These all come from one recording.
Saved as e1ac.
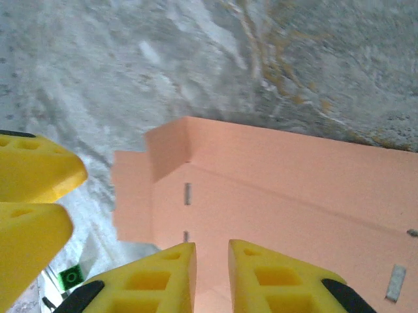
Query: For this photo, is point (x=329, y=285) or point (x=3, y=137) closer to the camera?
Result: point (x=329, y=285)
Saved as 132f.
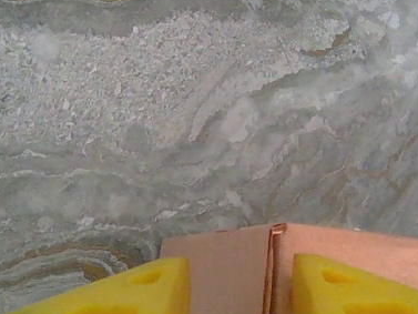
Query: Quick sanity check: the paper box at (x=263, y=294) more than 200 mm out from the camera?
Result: no
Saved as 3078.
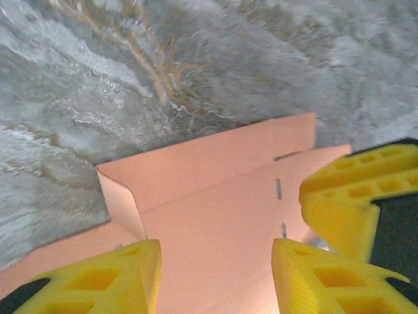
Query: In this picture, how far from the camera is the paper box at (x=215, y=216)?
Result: 206 mm
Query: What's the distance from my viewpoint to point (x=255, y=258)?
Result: 233 mm
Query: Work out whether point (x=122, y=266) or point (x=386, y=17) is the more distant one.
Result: point (x=386, y=17)
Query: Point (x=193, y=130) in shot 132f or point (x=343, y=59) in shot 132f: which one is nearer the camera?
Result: point (x=193, y=130) in shot 132f
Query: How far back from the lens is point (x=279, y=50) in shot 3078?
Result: 224 mm
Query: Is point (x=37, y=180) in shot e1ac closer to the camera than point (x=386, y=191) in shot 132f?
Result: yes
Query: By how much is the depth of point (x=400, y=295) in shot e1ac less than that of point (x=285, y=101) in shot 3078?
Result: 111 mm
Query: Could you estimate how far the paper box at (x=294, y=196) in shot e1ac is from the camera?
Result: 152 mm
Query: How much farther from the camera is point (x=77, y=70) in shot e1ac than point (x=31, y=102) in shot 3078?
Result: 181 mm
